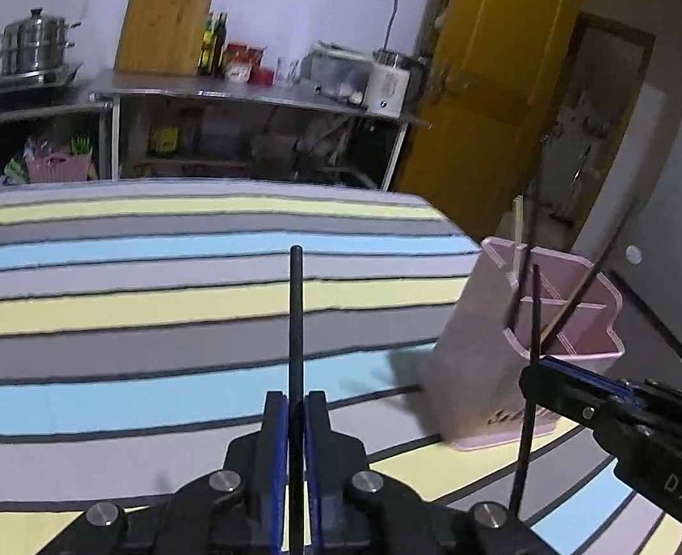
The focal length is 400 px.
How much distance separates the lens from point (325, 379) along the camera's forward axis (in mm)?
317

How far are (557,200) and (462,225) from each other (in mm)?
2219

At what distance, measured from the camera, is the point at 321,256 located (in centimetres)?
46.9

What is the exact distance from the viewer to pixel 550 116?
2986 millimetres

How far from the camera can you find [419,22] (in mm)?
1583

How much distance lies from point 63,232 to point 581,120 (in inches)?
165.31

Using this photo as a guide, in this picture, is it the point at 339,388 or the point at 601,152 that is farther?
the point at 601,152

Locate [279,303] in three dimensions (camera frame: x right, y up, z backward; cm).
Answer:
(-5.9, -2.5, -37.8)

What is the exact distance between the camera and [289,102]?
116.5cm

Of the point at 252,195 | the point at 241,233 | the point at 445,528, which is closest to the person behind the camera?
the point at 445,528

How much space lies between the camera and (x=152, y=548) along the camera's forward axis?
0.173 feet

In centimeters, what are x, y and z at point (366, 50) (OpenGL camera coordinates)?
(13.7, 102.8, -158.4)

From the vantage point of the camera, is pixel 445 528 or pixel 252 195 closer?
pixel 445 528

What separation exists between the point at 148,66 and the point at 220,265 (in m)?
1.262

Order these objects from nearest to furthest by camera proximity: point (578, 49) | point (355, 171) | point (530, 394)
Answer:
1. point (530, 394)
2. point (355, 171)
3. point (578, 49)

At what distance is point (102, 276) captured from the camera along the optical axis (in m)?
0.338

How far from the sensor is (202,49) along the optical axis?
1261 mm

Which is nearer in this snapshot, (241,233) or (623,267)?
(241,233)

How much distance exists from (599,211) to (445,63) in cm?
203.2

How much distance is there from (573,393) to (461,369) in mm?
155

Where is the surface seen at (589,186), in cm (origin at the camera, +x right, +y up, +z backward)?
(253.7, 93.9, -336.3)

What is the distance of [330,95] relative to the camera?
1.425 metres

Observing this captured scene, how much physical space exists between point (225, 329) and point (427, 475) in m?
0.207
